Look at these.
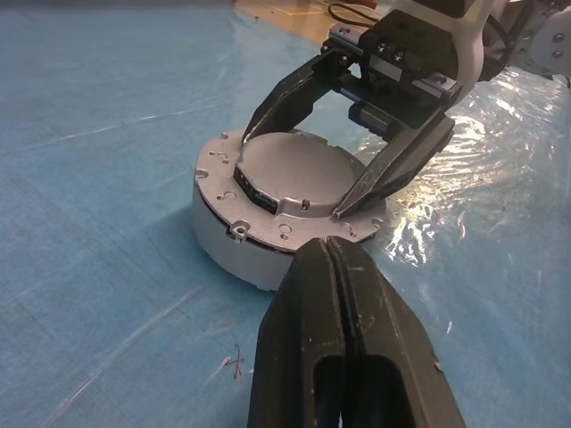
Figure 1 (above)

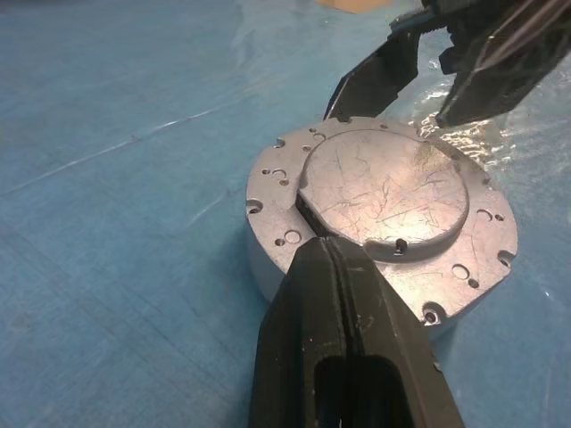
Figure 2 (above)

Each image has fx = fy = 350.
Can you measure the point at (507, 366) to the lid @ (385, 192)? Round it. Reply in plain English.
My estimate is 8 cm.
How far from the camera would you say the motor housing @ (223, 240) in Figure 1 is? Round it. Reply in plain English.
Estimated at 15 cm.
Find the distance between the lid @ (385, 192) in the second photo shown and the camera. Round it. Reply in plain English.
12 cm, roughly.
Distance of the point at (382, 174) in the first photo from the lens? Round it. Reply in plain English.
It's roughly 15 cm from the lens.
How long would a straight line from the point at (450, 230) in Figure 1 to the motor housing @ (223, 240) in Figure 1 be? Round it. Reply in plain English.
About 16 cm, straight-line.
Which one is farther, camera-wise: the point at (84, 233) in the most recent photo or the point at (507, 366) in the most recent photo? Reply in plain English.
The point at (84, 233) in the most recent photo lies farther out.
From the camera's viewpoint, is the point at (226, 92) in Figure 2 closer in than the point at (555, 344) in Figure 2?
No.
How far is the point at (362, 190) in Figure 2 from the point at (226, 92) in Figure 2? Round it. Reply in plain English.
That's roughly 17 cm.
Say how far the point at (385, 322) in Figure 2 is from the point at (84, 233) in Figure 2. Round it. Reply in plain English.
Just about 13 cm.
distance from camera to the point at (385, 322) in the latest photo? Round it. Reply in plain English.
Maybe 6 cm.
